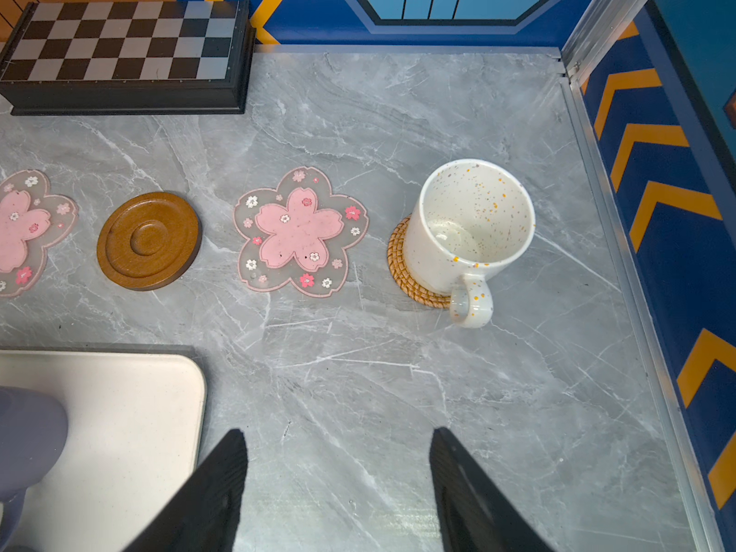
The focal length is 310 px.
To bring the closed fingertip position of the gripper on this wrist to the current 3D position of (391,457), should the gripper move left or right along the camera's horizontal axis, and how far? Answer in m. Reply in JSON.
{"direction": "right", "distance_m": 0.030}

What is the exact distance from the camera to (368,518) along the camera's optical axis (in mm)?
266

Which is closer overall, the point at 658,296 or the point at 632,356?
the point at 632,356

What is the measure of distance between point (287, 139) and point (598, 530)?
47.3 cm

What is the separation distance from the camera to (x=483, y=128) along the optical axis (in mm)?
411

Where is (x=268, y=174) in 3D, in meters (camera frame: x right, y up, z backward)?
(-0.122, 0.116, -0.365)

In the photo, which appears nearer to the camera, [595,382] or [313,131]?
[595,382]

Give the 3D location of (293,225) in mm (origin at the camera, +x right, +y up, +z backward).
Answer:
(-86, 54, -344)

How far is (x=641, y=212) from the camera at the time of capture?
0.415m

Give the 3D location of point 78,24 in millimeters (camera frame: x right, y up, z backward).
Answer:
(-394, 321, -375)

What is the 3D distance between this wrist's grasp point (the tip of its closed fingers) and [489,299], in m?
0.175

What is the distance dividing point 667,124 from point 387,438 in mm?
449

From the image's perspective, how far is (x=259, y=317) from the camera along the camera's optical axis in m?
0.310

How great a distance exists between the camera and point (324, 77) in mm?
422

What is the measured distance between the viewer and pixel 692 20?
35.8cm

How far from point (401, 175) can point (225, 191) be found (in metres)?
0.213

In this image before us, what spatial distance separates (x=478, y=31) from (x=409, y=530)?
1.935 feet

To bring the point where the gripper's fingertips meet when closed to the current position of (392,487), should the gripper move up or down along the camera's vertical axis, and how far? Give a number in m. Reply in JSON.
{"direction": "down", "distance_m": 0.122}

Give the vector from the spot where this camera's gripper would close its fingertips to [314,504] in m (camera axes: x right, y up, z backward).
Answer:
(-0.036, -0.134, -0.170)

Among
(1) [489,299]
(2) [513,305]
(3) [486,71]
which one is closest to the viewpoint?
(1) [489,299]

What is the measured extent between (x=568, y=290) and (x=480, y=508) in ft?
1.104

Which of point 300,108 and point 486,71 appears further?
point 486,71

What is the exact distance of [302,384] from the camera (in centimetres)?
29.4

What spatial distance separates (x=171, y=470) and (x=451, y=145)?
439mm

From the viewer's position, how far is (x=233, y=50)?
377 millimetres

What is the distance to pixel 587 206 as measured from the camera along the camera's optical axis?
0.383 metres

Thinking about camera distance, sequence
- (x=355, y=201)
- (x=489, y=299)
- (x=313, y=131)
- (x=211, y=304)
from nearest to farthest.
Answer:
(x=489, y=299), (x=211, y=304), (x=355, y=201), (x=313, y=131)
